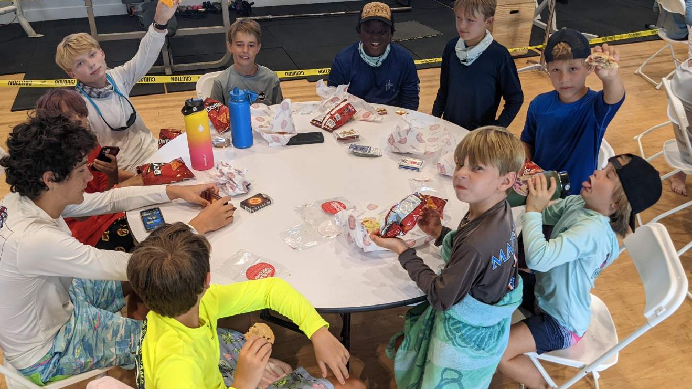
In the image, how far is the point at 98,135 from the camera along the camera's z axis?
2.76m

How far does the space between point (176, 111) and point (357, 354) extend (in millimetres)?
3104

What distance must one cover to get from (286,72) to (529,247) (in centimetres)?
399

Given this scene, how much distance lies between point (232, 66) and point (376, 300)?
2.02 metres

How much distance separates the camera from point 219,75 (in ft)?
10.3

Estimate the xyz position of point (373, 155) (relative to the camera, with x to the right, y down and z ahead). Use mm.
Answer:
(127, -179, 2464)

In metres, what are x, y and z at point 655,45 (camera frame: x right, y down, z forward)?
(3.64, -1.74, 6.34)

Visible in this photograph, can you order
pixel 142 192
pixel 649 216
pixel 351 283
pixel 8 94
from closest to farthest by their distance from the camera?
pixel 351 283
pixel 142 192
pixel 649 216
pixel 8 94

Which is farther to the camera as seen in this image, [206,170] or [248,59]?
[248,59]

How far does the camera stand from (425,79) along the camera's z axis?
548 cm

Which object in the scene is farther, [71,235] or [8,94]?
[8,94]

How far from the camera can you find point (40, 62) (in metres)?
5.65

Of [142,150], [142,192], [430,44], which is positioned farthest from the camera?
[430,44]

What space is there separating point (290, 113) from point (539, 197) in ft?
4.05

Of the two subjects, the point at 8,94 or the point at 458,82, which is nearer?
the point at 458,82

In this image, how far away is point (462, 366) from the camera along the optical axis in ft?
5.85

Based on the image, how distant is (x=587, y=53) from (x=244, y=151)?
62.8 inches

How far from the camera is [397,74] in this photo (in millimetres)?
3280

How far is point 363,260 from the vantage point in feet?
6.05

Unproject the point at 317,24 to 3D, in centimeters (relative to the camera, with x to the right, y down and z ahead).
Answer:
(-37, -221, 701)

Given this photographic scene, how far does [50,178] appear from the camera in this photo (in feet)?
5.69

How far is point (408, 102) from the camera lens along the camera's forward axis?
3.36 metres

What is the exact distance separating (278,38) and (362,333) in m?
4.70
